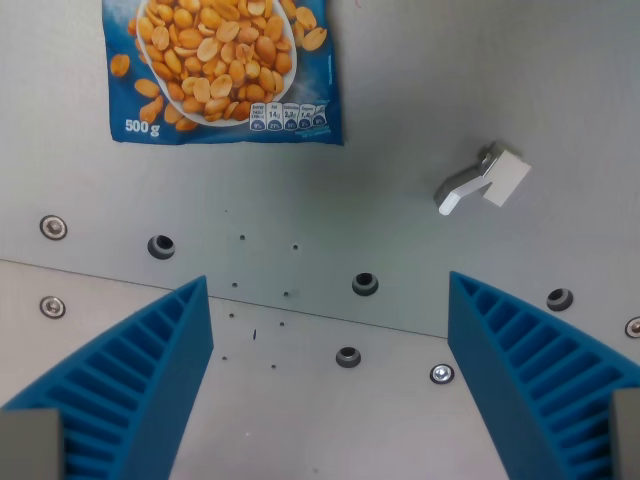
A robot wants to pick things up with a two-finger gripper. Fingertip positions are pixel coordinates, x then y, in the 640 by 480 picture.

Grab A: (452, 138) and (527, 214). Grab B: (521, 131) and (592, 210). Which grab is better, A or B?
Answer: A

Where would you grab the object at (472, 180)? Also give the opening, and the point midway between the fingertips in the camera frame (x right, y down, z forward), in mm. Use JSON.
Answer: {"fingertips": [[456, 155], [503, 213]], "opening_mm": 50, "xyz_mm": [98, -38, 377]}

